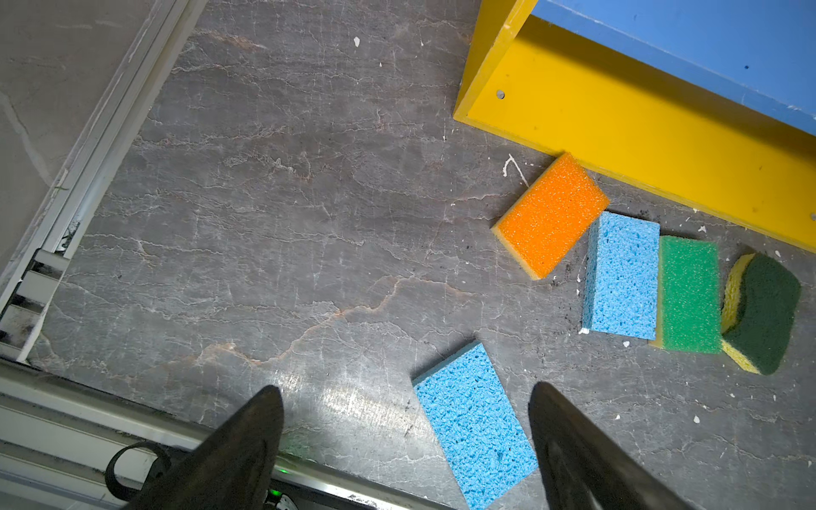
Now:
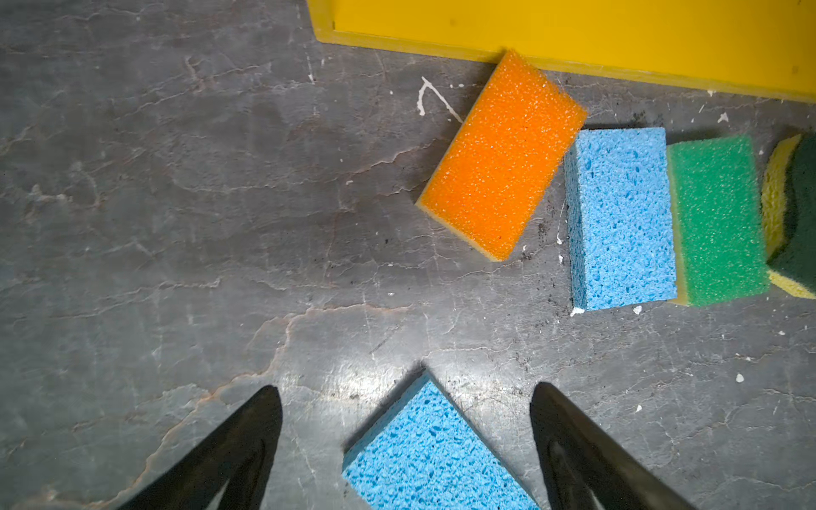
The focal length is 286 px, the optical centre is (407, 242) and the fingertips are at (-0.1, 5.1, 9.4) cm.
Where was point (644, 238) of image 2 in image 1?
[636, 292]
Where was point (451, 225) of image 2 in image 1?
[513, 247]
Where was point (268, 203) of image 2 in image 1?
[402, 204]
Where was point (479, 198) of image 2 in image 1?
[533, 234]
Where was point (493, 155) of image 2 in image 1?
[547, 211]
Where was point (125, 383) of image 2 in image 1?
[293, 289]
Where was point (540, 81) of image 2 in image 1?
[583, 175]
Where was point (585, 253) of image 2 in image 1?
[596, 290]
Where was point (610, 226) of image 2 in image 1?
[614, 277]
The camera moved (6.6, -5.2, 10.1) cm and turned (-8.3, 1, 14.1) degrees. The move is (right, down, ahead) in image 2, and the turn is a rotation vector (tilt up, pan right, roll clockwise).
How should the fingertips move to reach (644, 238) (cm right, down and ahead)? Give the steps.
In image 1: (636, 292)
Lens distortion: small, but non-square pixels can throw off triangulation
Depth ≈ 20.9 cm
Right of the camera = (x - centre x) * depth / focal length = (644 - 407) * 20.9 / 286 = 17.3 cm
Down from the camera = (y - centre y) * depth / focal length = (238 - 242) * 20.9 / 286 = -0.3 cm
Offset = (right, down, depth) - fingertips = (17.3, -0.3, 20.9) - (-0.1, 5.1, 9.4) = (17.4, -5.4, 11.5) cm
Between the fingers? no
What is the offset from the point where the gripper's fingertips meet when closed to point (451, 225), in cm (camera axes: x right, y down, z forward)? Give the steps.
In image 1: (513, 247)
Lens distortion: small
Without the rotation = (513, 247) rotated by (8.3, -1, -14.1) degrees = (502, 180)
Parallax in x = 502 - 451 = 51 px
Pixels from centre = 502 - 407 = 95 px
Depth = (focal length * move right - pixels from centre * move ahead) / parallax = (286 * 6.6 - 95 * 10.1) / 51 = (1887.6 - 959.5) / 51 = 928.1 / 51 = 18.2 cm
Right of the camera = (x - centre x) * depth / focal length = (451 - 407) * 18.2 / 286 = 2.8 cm
Down from the camera = (y - centre y) * depth / focal length = (225 - 242) * 18.2 / 286 = -1.1 cm
Offset = (right, down, depth) - fingertips = (2.8, -1.1, 18.2) - (-0.1, 5.1, 9.4) = (2.9, -6.2, 8.8) cm
Between the fingers? no
